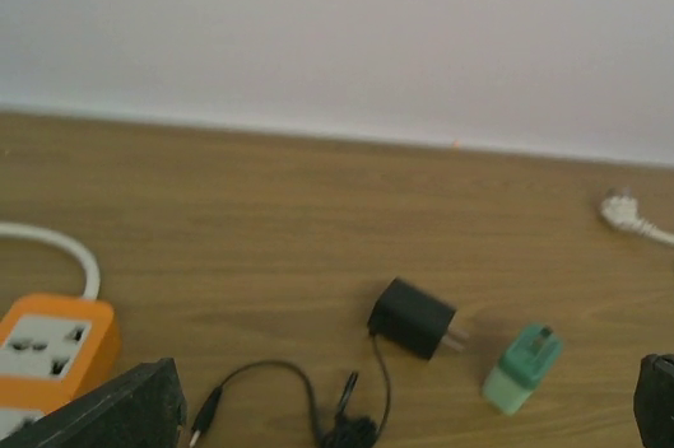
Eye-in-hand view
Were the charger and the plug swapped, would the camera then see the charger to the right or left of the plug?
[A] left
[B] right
[B]
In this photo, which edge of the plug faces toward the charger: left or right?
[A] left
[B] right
[A]
